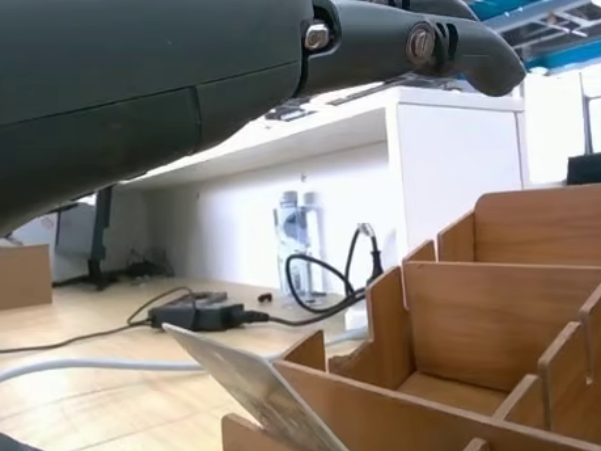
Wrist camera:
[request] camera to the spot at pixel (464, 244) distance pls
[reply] Around 27.8 centimeters
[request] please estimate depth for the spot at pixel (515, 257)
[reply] Around 26.4 centimeters
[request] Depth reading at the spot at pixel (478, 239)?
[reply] Around 27.9 centimeters
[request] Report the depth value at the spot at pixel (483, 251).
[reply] Around 27.8 centimeters
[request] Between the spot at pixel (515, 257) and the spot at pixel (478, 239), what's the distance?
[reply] Around 2.2 centimeters
